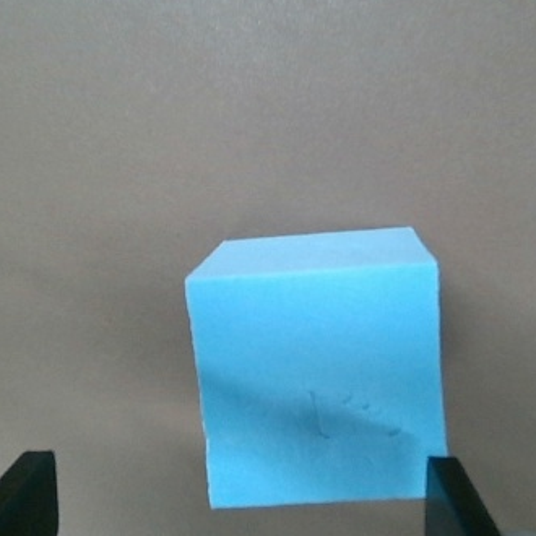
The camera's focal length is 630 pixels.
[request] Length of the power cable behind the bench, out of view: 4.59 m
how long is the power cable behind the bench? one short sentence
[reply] The power cable is 4.59 m long.
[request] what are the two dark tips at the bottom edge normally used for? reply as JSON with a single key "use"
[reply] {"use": "gripping and holding objects"}
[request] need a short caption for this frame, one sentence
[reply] A light blue block with a few small marks sits on a plain grey-brown surface.
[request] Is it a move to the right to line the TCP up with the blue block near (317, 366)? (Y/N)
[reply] Y
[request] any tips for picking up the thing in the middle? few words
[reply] Squeeze gently, avoid denting it
